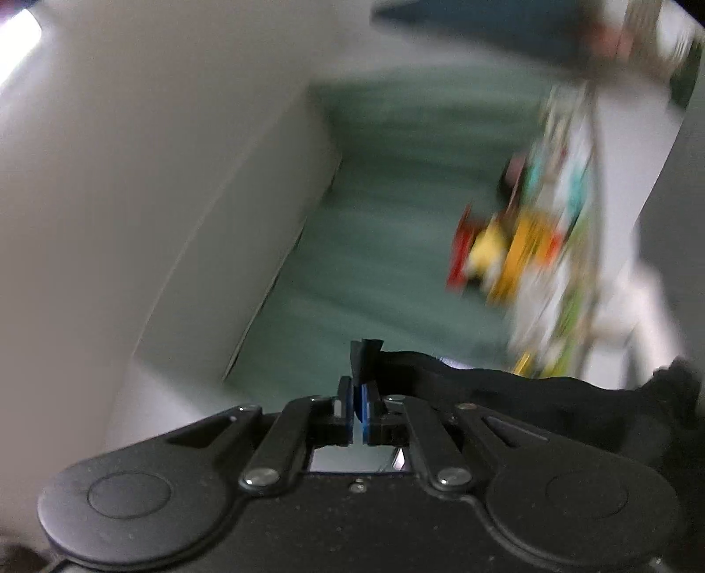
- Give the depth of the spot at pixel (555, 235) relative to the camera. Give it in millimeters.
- Close to 993 millimeters.
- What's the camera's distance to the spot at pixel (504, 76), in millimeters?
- The depth is 1044 millimeters.
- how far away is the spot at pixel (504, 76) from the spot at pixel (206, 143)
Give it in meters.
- It's about 1.313 meters.
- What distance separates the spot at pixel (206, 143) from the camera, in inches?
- Maybe 45.6 inches.
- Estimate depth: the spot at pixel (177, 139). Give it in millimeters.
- Looks like 1051 millimeters.
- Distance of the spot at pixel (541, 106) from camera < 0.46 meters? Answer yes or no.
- No
